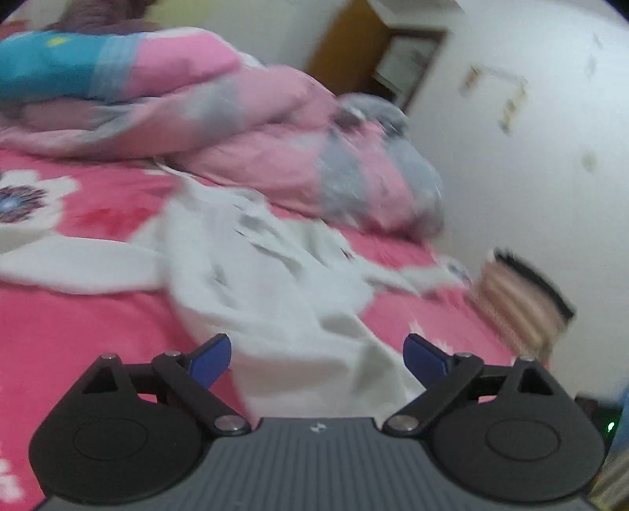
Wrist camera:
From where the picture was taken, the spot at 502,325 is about 0.635 meters away.
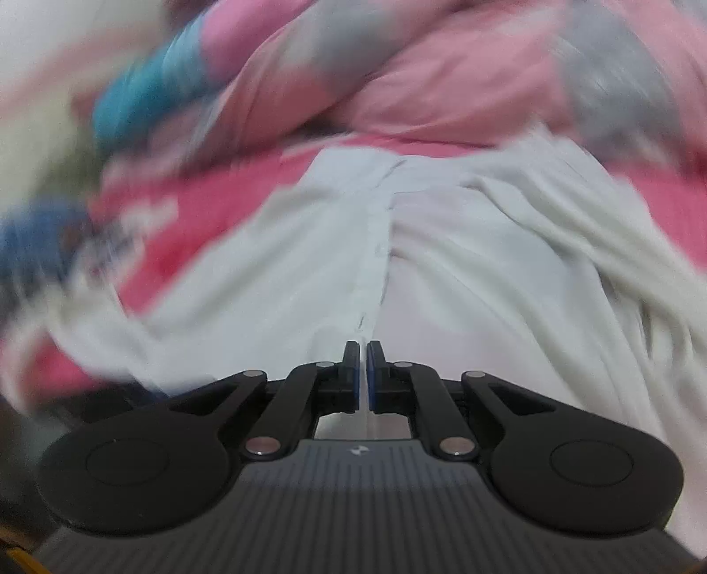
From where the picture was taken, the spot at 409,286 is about 0.232 meters away.
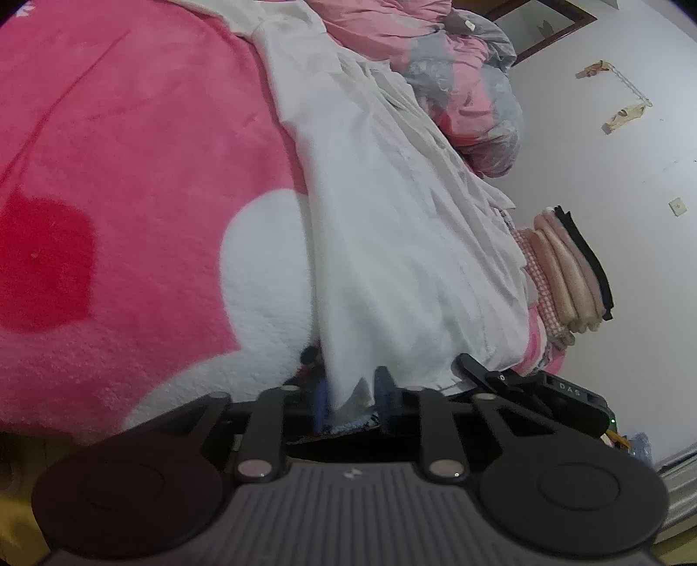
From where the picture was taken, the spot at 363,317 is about 0.162 meters away.
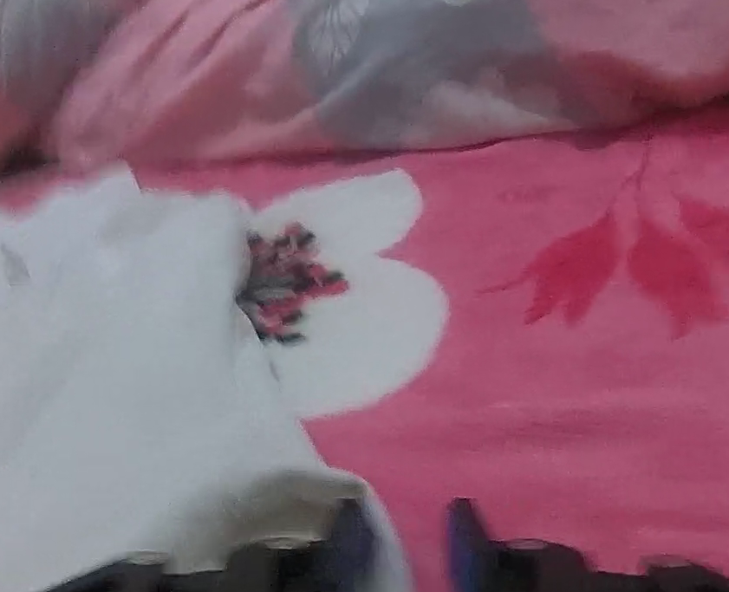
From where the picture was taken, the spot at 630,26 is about 0.321 meters away.
